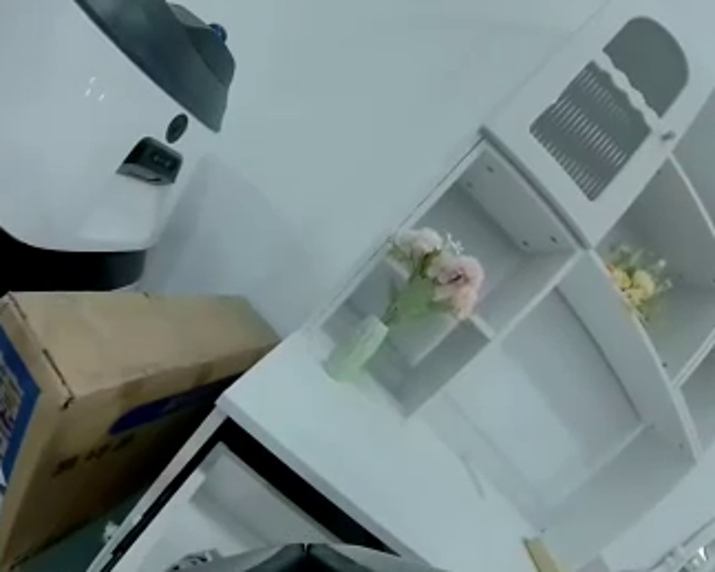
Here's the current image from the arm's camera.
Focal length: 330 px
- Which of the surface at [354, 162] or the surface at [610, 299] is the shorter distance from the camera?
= surface at [610, 299]
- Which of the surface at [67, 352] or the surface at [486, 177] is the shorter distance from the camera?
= surface at [67, 352]
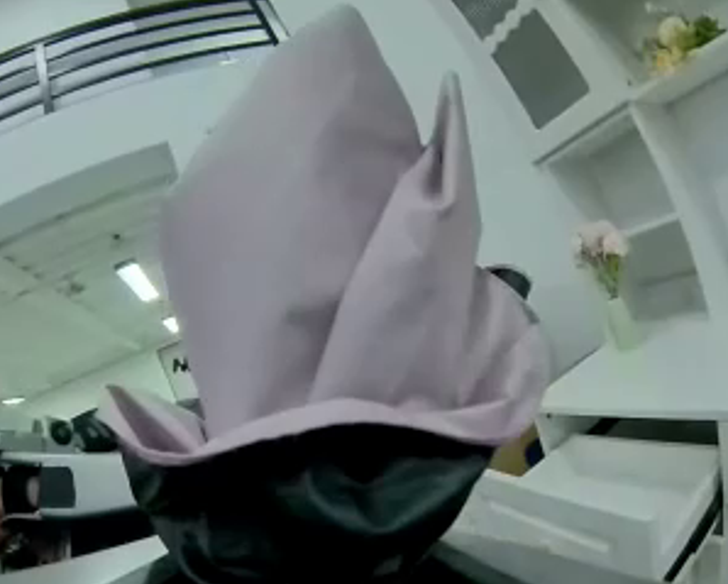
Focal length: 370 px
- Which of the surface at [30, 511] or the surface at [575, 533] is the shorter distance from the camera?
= surface at [30, 511]
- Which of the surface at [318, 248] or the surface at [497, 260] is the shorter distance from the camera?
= surface at [318, 248]
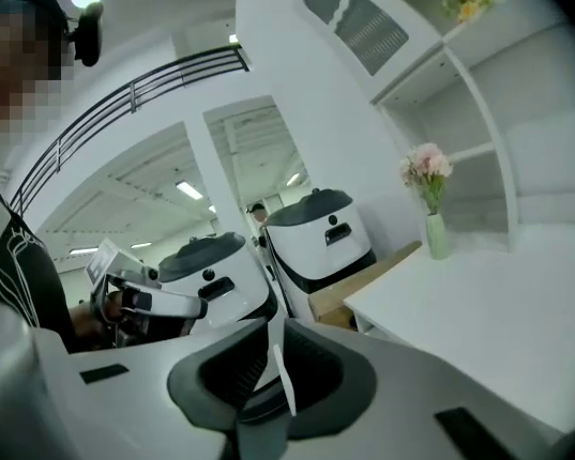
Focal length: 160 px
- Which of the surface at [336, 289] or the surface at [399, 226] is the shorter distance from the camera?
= surface at [336, 289]
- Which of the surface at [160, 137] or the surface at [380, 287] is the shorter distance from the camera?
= surface at [380, 287]
